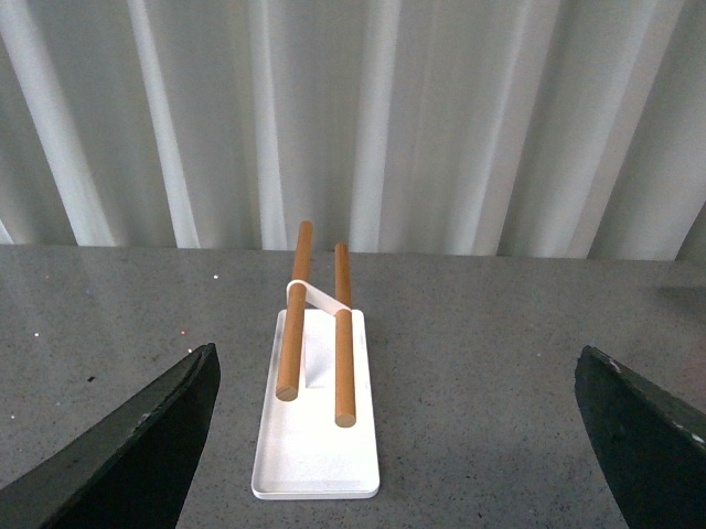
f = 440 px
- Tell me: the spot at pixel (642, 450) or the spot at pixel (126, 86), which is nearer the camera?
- The spot at pixel (642, 450).
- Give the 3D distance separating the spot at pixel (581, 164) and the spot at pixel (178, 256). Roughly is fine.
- Approximately 63 cm.
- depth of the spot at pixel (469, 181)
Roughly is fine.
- Approximately 67 cm.
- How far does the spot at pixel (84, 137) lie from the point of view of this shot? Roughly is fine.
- Approximately 62 cm.
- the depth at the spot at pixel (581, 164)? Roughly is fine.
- Approximately 65 cm.
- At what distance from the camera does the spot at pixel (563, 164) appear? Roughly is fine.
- Approximately 66 cm.
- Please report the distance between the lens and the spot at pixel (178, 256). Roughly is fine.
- Approximately 69 cm.
